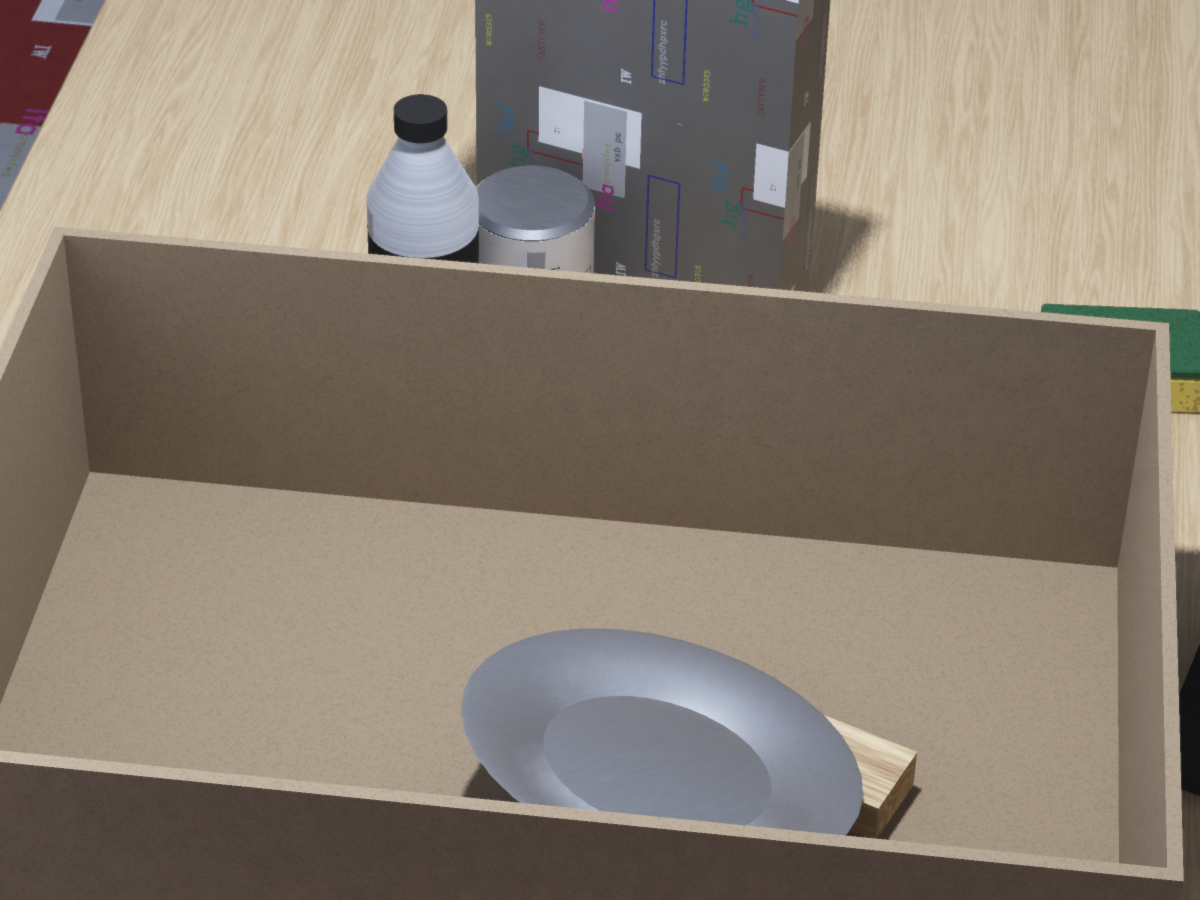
**Question:** Is it point (836, 169) or point (251, 668) that's closer to the camera?
1) point (251, 668)
2) point (836, 169)
**Answer:** 1

**Question:** How far away from the viewer does the plate at (657, 733) sit?
1) 0.8 metres
2) 1.6 metres
**Answer:** 2

**Question:** Tell me how far it is between point (866, 387) and point (251, 668).
1) 0.4 metres
2) 0.7 metres
**Answer:** 1

**Question:** How far away does point (886, 382) sit from the point where this was shot?
1) 3.7 metres
2) 1.7 metres
**Answer:** 2

**Question:** Give me the range from the camera to point (338, 535).
1) 0.8 metres
2) 1.8 metres
**Answer:** 2

